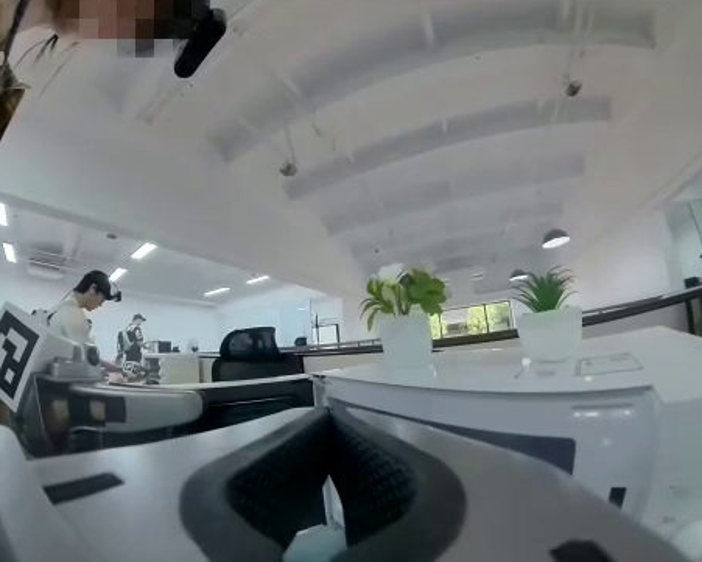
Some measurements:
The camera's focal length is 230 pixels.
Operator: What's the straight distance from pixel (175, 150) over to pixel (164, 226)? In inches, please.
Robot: About 37.8 in.
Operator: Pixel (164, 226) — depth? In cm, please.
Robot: About 209.6 cm.
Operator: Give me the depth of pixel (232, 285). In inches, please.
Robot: About 196.8 in.
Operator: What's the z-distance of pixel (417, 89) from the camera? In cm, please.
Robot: About 227.3 cm.
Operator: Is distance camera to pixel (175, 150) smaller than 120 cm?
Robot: No.
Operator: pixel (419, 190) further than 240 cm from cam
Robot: Yes.
